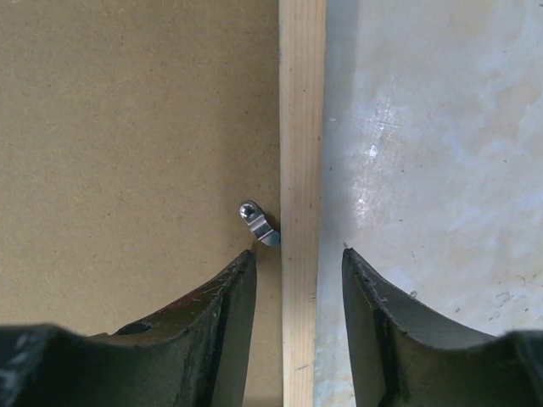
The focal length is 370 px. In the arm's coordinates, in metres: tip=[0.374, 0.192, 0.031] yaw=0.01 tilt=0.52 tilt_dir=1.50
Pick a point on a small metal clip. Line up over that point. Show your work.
Small metal clip: at (267, 235)
Spot straight below the gripper: (299, 256)
Offset right in the image ≈ -0.013 m
Offset up in the image ≈ 0.007 m
Image right, in the arm's axes = (cos(yaw), sin(yaw)) = (cos(0.01), sin(0.01)) = (1.000, 0.010)
Image up, in the arm's axes = (-sin(yaw), cos(yaw)) = (-0.010, 1.000)
Move = offset right × image right + offset up × image up = -0.013 × (1.000, 0.010) + 0.007 × (-0.010, 1.000) = (-0.013, 0.007) m
Target = tip + move = (0.374, 0.192) + (-0.013, 0.007) = (0.361, 0.199) m
Length of the move = √((-0.013)² + 0.007²) = 0.015 m
Lined up before moving (within 0.02 m)? 0.015 < 0.02, so yes
